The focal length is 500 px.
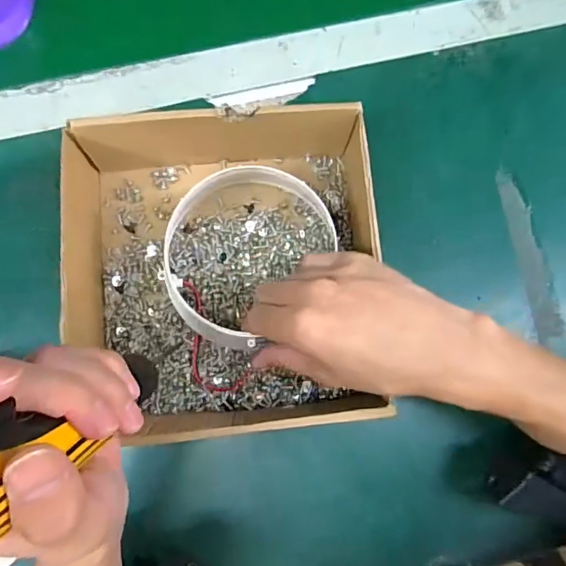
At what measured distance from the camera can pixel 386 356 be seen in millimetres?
270

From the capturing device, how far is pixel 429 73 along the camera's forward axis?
1.362 ft

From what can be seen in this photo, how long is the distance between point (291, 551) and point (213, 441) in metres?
0.10

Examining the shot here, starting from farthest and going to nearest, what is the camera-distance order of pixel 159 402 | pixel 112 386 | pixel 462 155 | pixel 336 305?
pixel 462 155 > pixel 159 402 > pixel 336 305 > pixel 112 386

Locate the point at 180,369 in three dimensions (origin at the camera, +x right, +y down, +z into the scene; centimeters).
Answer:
(-7.4, 6.2, 36.0)

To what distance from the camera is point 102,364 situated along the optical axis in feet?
0.70

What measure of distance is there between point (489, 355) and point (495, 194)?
18.6 cm

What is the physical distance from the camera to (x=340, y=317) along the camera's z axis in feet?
0.89

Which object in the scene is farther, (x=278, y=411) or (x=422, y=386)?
(x=278, y=411)

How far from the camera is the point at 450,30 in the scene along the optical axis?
0.42m

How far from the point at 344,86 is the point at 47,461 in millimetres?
355

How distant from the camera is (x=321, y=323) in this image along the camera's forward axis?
26.9 cm

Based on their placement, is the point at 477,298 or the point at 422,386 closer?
the point at 422,386

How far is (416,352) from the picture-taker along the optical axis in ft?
0.88

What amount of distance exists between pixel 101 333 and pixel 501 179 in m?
0.33

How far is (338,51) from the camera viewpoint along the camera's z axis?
409 mm

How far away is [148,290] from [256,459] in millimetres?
149

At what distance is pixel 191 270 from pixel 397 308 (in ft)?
0.54

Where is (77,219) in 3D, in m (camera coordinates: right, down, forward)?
(-0.134, -0.041, 0.326)

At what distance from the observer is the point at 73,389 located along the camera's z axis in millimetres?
189

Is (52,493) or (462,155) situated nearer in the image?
(52,493)

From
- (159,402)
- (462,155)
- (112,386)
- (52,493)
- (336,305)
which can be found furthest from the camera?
(462,155)

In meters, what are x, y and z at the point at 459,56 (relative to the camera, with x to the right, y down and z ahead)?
(0.147, -0.189, 0.418)
